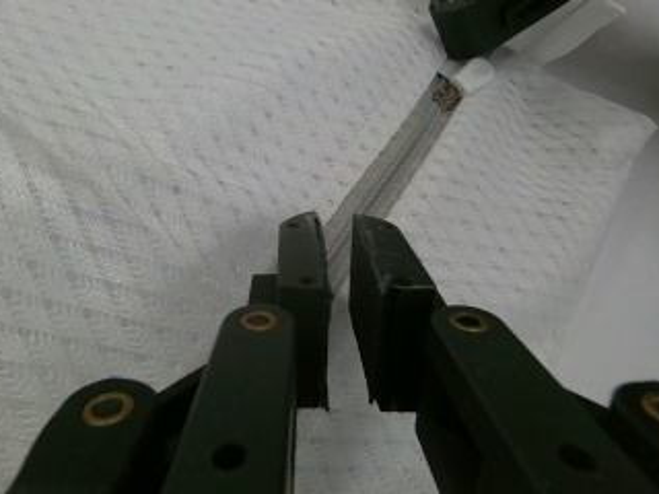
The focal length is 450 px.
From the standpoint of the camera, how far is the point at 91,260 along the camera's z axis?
0.094m

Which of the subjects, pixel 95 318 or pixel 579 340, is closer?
pixel 95 318

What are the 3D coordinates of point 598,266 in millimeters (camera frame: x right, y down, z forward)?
(90, 7, 159)

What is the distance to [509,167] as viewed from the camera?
157mm

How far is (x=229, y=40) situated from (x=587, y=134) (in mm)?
127

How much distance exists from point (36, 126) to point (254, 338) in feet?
0.261

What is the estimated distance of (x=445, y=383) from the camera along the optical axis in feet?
0.205

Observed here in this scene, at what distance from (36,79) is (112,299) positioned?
0.197 feet

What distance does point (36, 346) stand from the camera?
0.278ft

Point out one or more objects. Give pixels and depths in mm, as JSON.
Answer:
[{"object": "zipper tape", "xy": [390, 169], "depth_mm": 131}]

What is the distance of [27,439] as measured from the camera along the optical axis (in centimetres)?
7.9

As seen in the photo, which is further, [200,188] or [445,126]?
[445,126]

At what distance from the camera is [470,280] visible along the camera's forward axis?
4.92 inches

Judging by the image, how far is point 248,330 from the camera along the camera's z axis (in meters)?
0.065

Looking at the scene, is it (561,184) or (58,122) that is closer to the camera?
(58,122)

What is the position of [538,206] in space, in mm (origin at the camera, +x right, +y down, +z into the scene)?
(68, -13, 154)

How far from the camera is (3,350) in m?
0.082
